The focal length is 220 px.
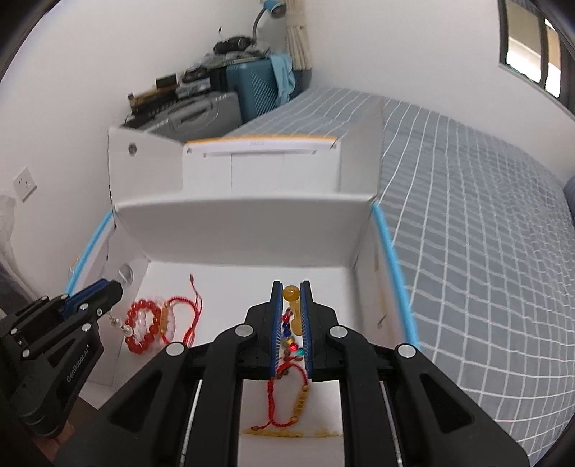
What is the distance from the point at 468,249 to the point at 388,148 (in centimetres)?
41.0

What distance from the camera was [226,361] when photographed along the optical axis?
2.40 inches

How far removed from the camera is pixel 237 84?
0.731 meters

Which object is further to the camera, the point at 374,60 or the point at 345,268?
the point at 374,60

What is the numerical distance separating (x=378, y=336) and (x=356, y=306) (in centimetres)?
7.9

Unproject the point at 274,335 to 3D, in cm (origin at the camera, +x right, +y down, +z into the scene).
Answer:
(-0.8, 3.9, 8.0)

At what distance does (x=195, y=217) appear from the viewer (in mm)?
243

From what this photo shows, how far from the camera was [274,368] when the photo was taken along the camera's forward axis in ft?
0.224

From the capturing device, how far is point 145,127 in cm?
51.8

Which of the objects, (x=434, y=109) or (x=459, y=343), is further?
(x=434, y=109)

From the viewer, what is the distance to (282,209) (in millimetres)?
233

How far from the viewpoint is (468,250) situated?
31.7 centimetres

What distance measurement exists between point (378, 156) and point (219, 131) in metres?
0.708

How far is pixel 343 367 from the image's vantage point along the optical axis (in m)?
0.064

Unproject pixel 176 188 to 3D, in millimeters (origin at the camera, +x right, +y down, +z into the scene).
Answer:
(-250, -96, 416)

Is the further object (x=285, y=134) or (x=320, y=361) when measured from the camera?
(x=285, y=134)

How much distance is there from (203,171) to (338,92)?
33.54 inches

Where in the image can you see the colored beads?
(288, 329)
